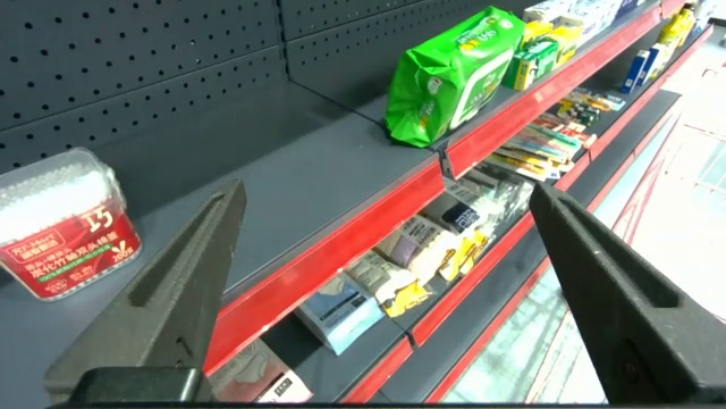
Operator: Compute the depth of the green pack at (454,74) in camera coordinates. I need it in inches. A rough figure will do.
Robot: Approximately 15 inches
Operator: Which is nearer in depth, the spot at pixel (351,297) or the spot at pixel (526,284)?
Robot: The spot at pixel (351,297)
Operator: Not the pixel distance, the real one: how far is the spot at pixel (526,284) from the green pack at (454,74)? I need it in inches. A rough figure will do.
Robot: Approximately 43 inches
Operator: Is the spot at pixel (692,207) more than 100 inches from where the picture was taken? Return a boolean.
Robot: False
